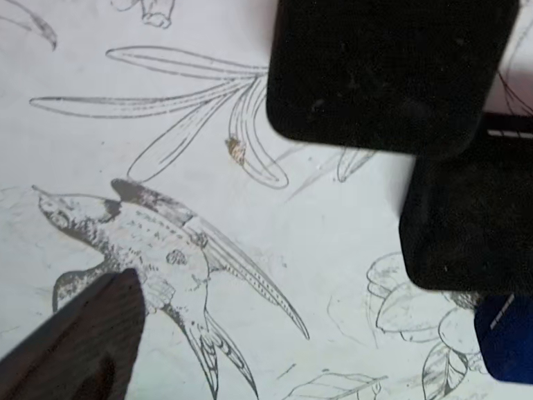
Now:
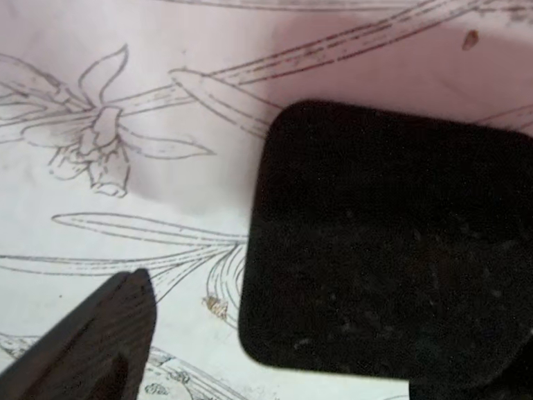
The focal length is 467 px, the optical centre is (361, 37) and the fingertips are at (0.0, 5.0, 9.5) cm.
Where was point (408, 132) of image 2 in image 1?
out of view
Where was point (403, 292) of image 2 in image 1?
[393, 43]
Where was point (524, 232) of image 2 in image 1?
out of view
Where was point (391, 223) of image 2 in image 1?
out of view
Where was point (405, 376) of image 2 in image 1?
[396, 152]
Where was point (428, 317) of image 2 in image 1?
[413, 70]
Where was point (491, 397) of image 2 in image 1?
[464, 172]
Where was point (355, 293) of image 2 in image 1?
[358, 43]
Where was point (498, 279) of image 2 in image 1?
[460, 25]
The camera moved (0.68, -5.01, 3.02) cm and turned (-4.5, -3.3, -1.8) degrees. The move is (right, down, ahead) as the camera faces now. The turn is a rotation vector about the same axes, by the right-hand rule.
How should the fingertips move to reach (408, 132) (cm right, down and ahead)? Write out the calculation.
Same point in image 1: out of view, so can't triangulate
Depth by eye: about 9.0 cm
Right of the camera = (x - centre x) * depth / focal length = (408 - 361) * 9.0 / 467 = 0.9 cm
Down from the camera = (y - centre y) * depth / focal length = (132 - 37) * 9.0 / 467 = 1.8 cm
Offset = (right, down, depth) - fingertips = (0.9, 1.8, 9.0) - (0.0, 5.0, 9.5) = (0.9, -3.2, -0.5) cm
Between the fingers? no
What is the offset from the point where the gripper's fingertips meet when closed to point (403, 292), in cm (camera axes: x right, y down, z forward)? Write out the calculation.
Same point in image 1: (393, 43)
Lens distortion: small
Corrected for the turn = (393, 43) rotated by (4.5, 3.3, 1.8) degrees = (421, 8)
Disparity in y = 8 - 292 = -284 px
Pixels from centre = 8 - 37 = -29 px
Depth = (focal length * move down - pixels from centre * move ahead) / disparity = (467 * (-5.01) - (-29) * 3.02) / (-284) = (-2339.67 - (-87.58)) / (-284) = -2252.09 / (-284) = 7.9 cm
Right of the camera: about 0.7 cm
Down from the camera: about 4.1 cm
Offset = (right, down, depth) - fingertips = (0.7, 4.1, 7.9) - (0.0, 5.0, 9.5) = (0.7, -0.9, -1.6) cm
Between the fingers? maybe
